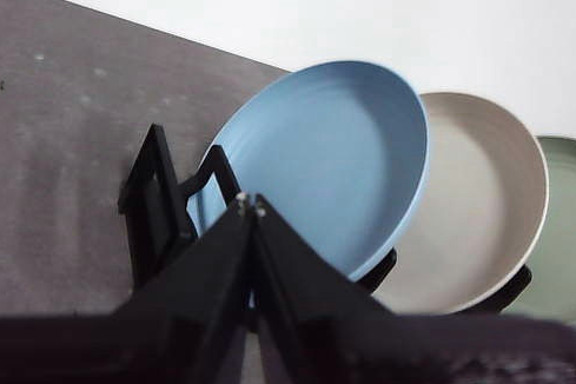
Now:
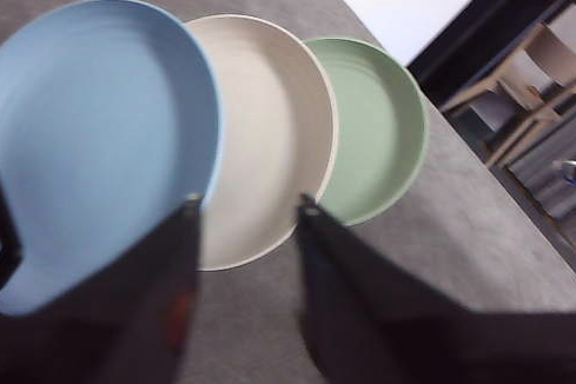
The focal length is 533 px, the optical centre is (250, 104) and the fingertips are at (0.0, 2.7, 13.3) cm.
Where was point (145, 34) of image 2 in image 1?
[361, 92]
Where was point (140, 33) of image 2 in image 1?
[357, 91]
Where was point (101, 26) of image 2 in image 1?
[324, 87]
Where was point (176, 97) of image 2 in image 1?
[385, 145]
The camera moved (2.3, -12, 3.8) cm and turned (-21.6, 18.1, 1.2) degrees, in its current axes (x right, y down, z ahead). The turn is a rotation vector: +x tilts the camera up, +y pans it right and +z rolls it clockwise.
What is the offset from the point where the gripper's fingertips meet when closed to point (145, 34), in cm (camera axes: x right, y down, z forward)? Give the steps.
Match in image 1: (361, 92)
Lens distortion: small
Corrected for the turn = (361, 92) rotated by (21.6, -18.1, -1.2) degrees = (188, -122)
Shift in y = -122 - 34 = -156 px
Pixels from centre = -122 - 104 = -226 px
Depth = (focal length * move down - pixels from centre * move ahead) / shift = (533 * (-12) - (-226) * 3.8) / (-156) = (-6396 - (-858.8)) / (-156) = -5537.2 / (-156) = 35.5 cm
Right of the camera = (x - centre x) * depth / focal length = (145 - 250) * 35.5 / 533 = -7.0 cm
Down from the camera = (y - centre y) * depth / focal length = (34 - 104) * 35.5 / 533 = -4.7 cm
Offset = (right, down, depth) - fingertips = (-7.0, -4.7, 35.5) - (0.0, 2.7, 13.3) = (-7.0, -7.4, 22.2) cm
Would the fingertips close on that exact spot? no
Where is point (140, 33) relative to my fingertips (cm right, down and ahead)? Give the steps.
Match in image 1: (357, 91)
Lens distortion: small
Corrected for the turn = (357, 91) rotated by (21.6, -18.1, -1.2) degrees = (184, -123)
Shift in y = -123 - 33 = -156 px
Pixels from centre = -123 - 104 = -227 px
Depth = (focal length * move down - pixels from centre * move ahead) / shift = (533 * (-12) - (-227) * 3.8) / (-156) = (-6396 - (-862.6)) / (-156) = -5533.4 / (-156) = 35.5 cm
Right of the camera = (x - centre x) * depth / focal length = (140 - 250) * 35.5 / 533 = -7.3 cm
Down from the camera = (y - centre y) * depth / focal length = (33 - 104) * 35.5 / 533 = -4.7 cm
Offset = (right, down, depth) - fingertips = (-7.3, -4.7, 35.5) - (0.0, 2.7, 13.3) = (-7.3, -7.4, 22.2) cm
Would the fingertips close on that exact spot? no
